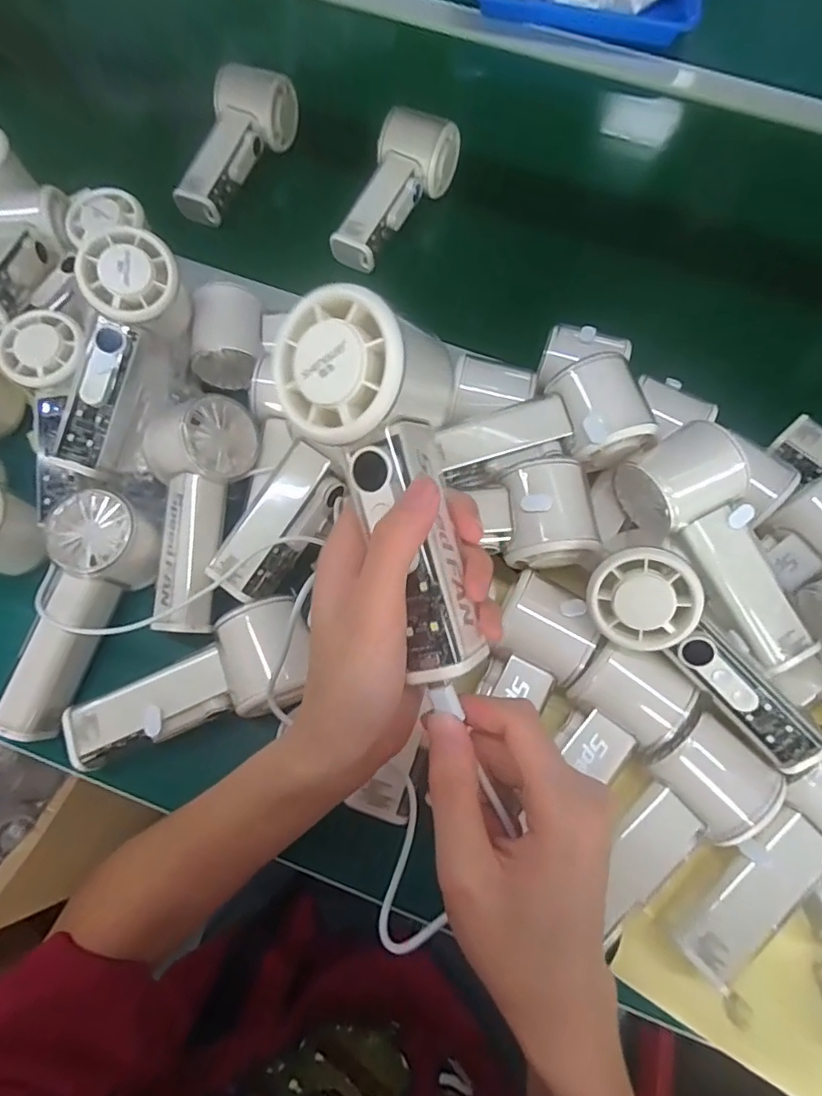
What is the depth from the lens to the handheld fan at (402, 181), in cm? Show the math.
Edge pixels: (434, 115), (362, 273)
Physical size across the line of sight: about 15.1 cm
Size in pixels = sqrt((434 - 362)^2 + (273 - 115)^2) = 174 px
Focal length: about 550 px
Distance from the camera = focal length * physical size / size in pixels = 550 * 15.1 / 174 = 47.7 cm
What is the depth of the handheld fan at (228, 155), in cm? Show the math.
Edge pixels: (268, 70), (211, 227)
Physical size across the line of sight: about 14.9 cm
Size in pixels = sqrt((268 - 211)^2 + (227 - 70)^2) = 167 px
Distance from the camera = focal length * physical size / size in pixels = 550 * 14.9 / 167 = 49.1 cm
